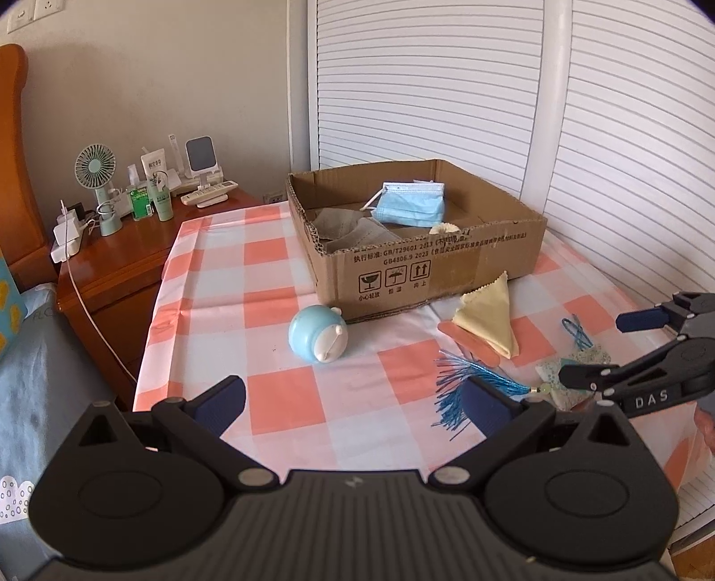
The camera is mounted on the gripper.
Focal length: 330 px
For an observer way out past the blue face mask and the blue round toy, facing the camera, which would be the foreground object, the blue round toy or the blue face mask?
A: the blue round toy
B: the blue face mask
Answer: B
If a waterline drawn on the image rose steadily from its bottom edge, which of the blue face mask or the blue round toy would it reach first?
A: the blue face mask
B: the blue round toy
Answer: B
